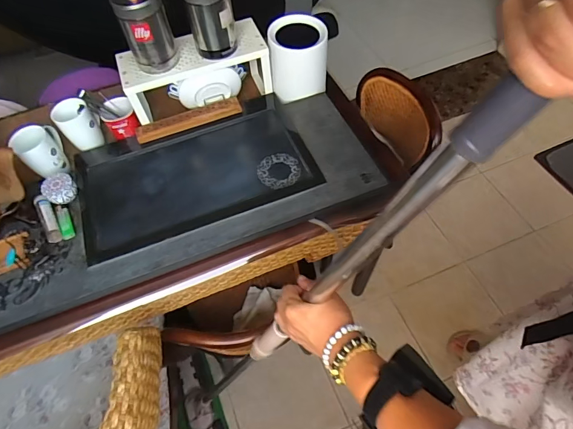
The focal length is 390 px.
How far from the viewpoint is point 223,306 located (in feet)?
3.08

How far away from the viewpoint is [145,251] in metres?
0.71

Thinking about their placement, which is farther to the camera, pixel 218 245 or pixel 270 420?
pixel 270 420

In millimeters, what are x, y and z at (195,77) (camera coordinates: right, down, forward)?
(-194, -291, 816)

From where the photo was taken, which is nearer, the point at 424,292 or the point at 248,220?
the point at 248,220

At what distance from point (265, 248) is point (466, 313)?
81.0 centimetres

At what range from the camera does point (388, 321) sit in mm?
1234

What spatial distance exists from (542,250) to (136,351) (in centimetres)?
137.3

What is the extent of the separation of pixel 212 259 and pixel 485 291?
988 mm

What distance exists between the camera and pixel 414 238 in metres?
1.44

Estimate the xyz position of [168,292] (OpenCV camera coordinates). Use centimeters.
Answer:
(-22.5, 14.9, 73.5)

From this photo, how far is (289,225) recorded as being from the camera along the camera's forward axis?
74.5 cm

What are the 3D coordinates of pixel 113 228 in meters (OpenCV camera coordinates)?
(-0.341, 0.027, 0.758)

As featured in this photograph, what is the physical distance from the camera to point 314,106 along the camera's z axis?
89.0 cm

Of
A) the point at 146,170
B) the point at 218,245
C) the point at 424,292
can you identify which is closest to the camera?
the point at 218,245

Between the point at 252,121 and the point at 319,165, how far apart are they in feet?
0.69

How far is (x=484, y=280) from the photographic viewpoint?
1.32 metres

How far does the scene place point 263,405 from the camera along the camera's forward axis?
114.0 cm

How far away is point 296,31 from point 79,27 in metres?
0.85

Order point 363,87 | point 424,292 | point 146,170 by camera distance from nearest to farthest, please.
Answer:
1. point 146,170
2. point 363,87
3. point 424,292

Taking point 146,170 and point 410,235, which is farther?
point 410,235

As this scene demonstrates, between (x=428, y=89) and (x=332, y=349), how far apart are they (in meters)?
1.70

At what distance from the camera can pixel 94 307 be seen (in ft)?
2.30
